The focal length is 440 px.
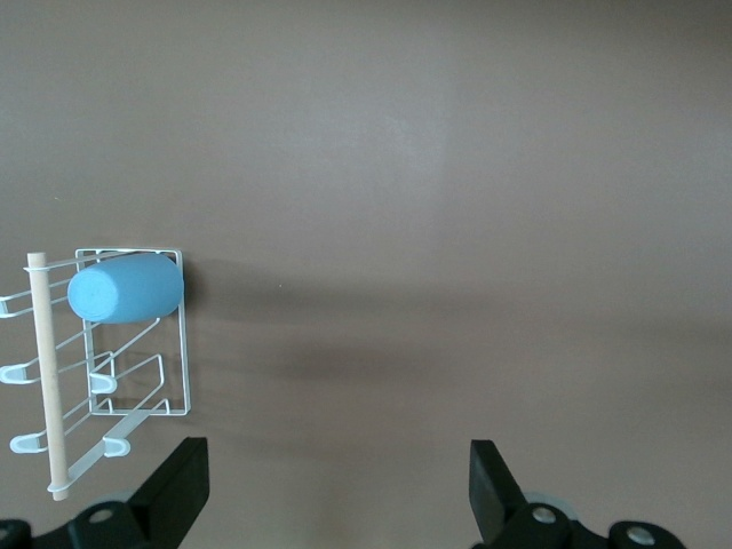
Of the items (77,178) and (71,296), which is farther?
(77,178)

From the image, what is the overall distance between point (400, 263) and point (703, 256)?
39.9cm

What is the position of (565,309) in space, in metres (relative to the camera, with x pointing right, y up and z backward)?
(0.262, -0.040, -0.590)

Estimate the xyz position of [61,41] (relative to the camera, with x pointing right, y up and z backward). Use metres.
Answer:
(-0.371, 0.286, -0.529)

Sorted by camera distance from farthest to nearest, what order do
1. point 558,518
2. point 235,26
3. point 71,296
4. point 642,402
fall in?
point 642,402, point 235,26, point 71,296, point 558,518

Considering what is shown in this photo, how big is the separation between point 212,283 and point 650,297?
583mm

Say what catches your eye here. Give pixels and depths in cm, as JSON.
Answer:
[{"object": "rack", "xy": [180, 359], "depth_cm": 60.1}, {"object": "cup", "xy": [126, 286], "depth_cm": 44.4}]

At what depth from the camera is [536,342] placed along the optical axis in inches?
23.55

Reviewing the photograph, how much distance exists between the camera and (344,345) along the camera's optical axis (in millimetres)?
598

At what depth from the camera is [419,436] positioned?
2.042 ft

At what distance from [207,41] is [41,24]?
7.74 inches

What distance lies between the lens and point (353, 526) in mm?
649

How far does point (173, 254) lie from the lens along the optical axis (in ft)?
1.884

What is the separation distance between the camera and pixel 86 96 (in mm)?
540

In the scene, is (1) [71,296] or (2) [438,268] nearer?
(1) [71,296]

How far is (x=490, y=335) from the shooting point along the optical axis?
1.956ft

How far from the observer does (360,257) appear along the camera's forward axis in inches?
22.70

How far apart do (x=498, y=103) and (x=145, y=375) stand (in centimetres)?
58.5
